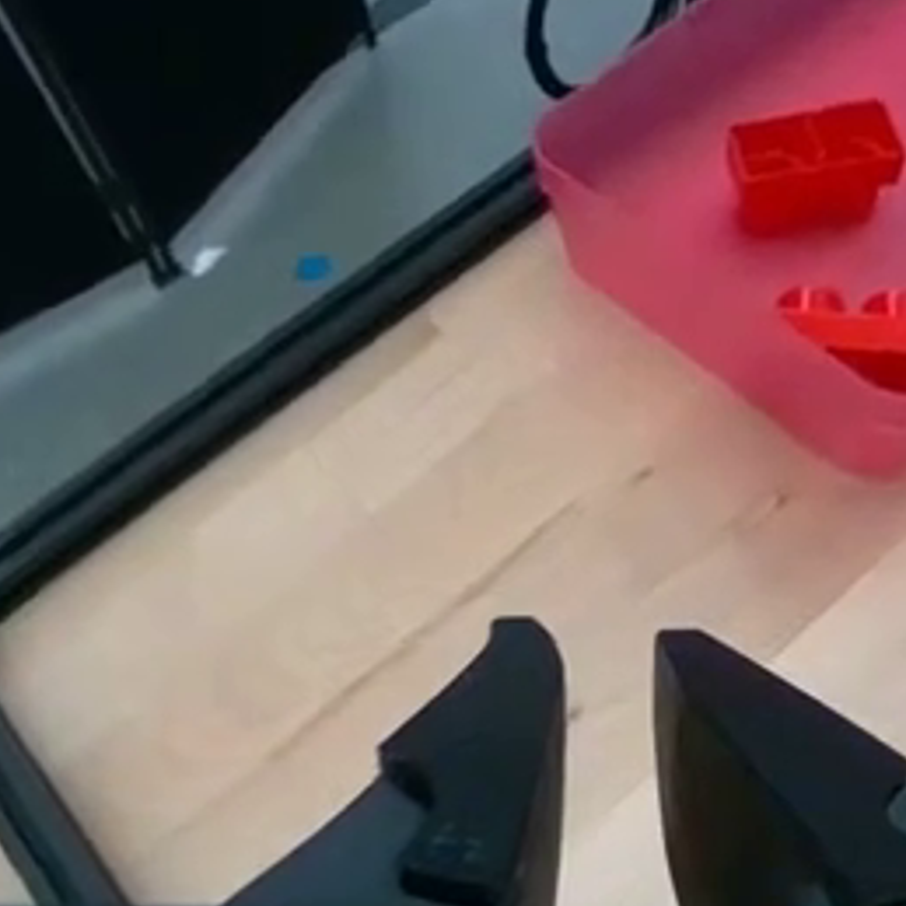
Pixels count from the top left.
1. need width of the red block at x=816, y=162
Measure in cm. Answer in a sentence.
From the image, the width of the red block at x=816, y=162 is estimated at 4.5 centimeters.
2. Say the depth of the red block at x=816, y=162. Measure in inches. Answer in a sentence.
In this image, the depth of the red block at x=816, y=162 is roughly 17.6 inches.
